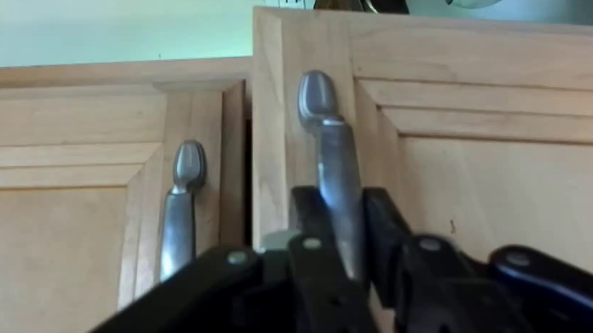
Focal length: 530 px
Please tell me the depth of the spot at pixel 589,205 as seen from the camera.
22.1 cm.
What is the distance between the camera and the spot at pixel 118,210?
24.6 cm.
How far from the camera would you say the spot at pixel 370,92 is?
21.4 cm.
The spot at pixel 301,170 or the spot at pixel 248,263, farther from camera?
The spot at pixel 301,170.
